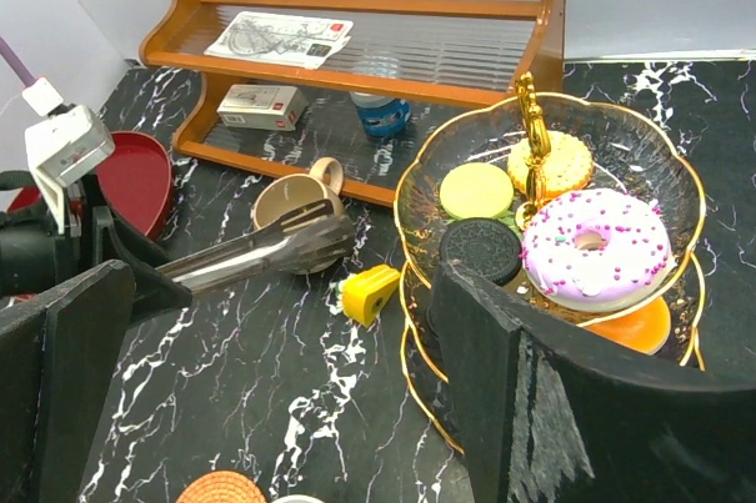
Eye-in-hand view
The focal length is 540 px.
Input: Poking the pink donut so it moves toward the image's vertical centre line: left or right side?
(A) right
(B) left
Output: (A) right
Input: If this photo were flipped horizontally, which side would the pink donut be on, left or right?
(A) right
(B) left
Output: (B) left
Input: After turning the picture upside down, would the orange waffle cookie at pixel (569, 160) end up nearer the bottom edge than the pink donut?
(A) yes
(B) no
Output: (A) yes
